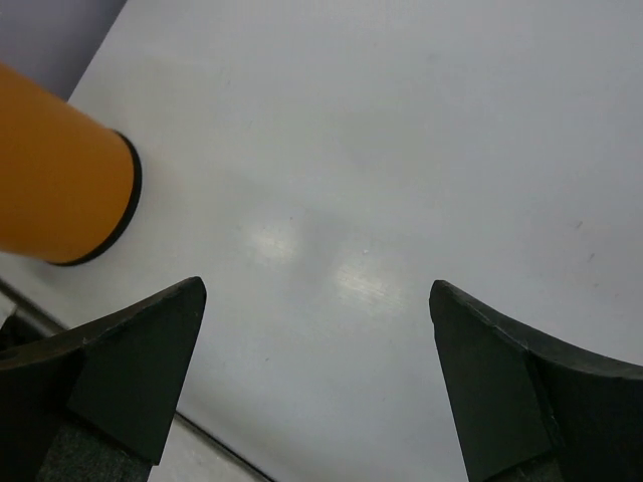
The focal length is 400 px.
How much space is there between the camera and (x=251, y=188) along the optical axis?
1.754 ft

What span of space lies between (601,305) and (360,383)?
0.849 feet

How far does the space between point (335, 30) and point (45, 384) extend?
58.9cm

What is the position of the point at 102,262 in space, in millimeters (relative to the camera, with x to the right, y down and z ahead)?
(-334, 36, 574)

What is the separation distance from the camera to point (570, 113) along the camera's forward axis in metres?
0.440

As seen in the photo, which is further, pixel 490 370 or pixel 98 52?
pixel 98 52

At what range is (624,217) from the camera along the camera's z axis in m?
0.400

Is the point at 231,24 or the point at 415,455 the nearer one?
the point at 415,455

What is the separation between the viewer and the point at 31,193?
446mm

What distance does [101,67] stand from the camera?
2.222ft

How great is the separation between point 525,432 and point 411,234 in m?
0.391

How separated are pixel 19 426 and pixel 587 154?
19.87 inches

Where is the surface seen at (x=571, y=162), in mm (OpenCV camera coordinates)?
(264, -83, 428)

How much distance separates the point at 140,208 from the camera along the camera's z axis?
1.900 ft

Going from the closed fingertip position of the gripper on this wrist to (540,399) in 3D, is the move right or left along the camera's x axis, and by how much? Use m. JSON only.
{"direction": "right", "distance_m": 0.043}

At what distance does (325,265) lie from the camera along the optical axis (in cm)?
48.1

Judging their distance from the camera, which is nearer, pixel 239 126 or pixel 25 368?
pixel 25 368

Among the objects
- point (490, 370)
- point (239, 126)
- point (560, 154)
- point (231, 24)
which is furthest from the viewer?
point (231, 24)

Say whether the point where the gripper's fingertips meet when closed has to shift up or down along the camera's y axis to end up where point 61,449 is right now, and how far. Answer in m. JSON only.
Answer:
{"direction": "down", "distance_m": 0.021}

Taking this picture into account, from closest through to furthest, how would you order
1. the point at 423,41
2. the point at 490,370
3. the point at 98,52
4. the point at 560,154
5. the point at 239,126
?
the point at 490,370, the point at 560,154, the point at 423,41, the point at 239,126, the point at 98,52

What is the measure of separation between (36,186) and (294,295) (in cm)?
32.3

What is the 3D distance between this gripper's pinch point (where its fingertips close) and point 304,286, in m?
0.336

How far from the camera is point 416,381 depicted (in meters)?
0.422

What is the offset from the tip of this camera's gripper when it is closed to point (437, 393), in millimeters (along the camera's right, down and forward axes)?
(119, 144, 264)

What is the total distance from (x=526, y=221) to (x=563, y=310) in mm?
99

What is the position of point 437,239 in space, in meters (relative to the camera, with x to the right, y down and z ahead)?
(0.122, 0.002, 0.450)

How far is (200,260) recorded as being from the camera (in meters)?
0.530
